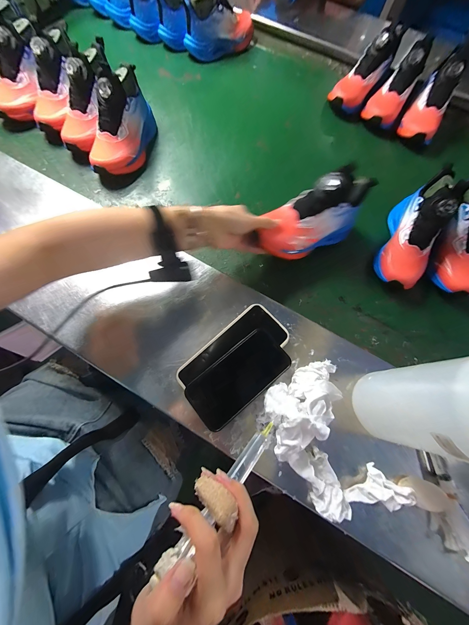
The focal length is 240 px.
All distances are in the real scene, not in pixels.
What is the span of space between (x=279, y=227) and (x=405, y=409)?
0.300m

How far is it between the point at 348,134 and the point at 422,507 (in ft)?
2.524

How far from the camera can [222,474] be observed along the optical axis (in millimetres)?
212

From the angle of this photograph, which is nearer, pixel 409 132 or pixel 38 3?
pixel 409 132

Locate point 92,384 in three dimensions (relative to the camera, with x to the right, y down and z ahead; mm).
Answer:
(-274, 139, 454)

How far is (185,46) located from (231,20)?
14.1 centimetres

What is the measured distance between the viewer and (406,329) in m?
0.430

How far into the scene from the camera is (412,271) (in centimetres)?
41.5

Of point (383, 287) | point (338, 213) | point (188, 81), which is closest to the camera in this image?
point (338, 213)

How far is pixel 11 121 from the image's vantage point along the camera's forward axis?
1.738 feet

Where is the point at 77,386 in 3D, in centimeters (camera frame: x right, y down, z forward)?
(-29.1, 13.8, 43.6)

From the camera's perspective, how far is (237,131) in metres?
0.577

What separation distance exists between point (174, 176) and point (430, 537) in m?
0.740

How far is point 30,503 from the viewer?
28.6 cm

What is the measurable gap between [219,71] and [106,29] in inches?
14.22

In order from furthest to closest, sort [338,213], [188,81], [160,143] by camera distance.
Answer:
[188,81] → [160,143] → [338,213]

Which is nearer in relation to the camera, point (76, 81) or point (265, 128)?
point (76, 81)

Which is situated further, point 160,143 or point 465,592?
point 160,143

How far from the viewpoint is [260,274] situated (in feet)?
1.481

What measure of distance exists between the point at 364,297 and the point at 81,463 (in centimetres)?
55.5

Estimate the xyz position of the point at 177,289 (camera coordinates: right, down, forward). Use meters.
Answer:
(-0.096, -0.039, 0.401)

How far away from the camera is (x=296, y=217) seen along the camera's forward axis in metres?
0.397

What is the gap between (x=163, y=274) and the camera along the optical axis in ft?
1.163
